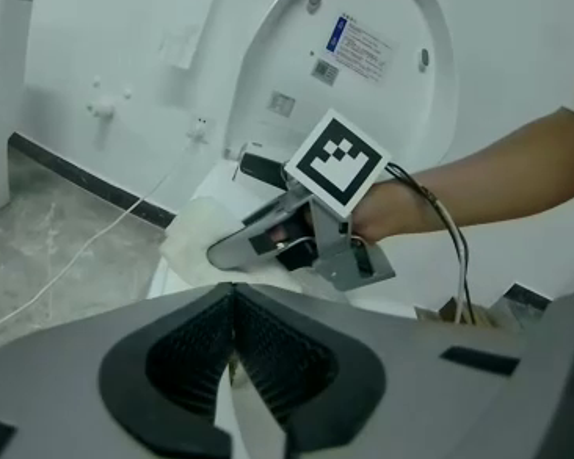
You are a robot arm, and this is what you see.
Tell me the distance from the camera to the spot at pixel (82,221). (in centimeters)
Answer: 64.7
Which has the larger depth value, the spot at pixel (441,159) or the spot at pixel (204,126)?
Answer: spot at pixel (204,126)
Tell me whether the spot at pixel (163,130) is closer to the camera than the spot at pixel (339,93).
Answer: No.
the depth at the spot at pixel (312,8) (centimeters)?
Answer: 33.7
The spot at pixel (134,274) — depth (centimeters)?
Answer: 64.4
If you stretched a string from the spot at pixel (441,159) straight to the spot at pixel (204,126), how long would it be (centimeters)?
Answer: 60.5
